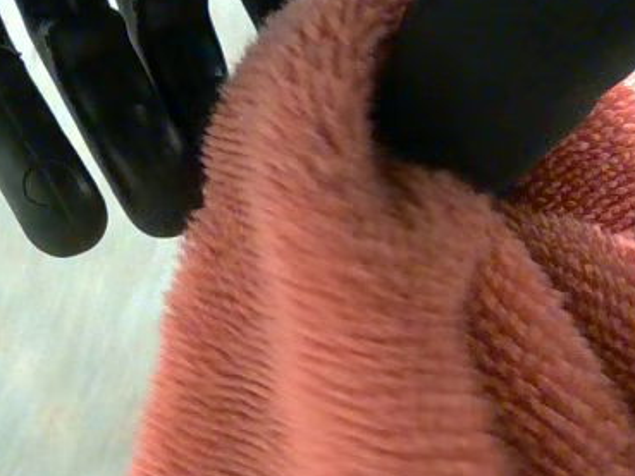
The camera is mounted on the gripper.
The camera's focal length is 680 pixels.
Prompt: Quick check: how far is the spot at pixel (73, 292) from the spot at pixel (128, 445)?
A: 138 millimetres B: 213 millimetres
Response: A

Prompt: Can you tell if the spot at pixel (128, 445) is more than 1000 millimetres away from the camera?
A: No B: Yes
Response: A

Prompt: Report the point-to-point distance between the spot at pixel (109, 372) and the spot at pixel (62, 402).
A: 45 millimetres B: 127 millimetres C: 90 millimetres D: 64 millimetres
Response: A

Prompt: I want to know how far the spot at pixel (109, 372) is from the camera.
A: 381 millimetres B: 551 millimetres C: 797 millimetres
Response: B

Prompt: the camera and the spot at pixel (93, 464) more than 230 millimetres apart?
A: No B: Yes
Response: B

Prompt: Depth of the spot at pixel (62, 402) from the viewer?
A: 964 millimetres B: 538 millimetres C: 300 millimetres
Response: B

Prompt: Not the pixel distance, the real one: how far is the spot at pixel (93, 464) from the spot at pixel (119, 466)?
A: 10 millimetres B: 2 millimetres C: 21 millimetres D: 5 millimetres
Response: C

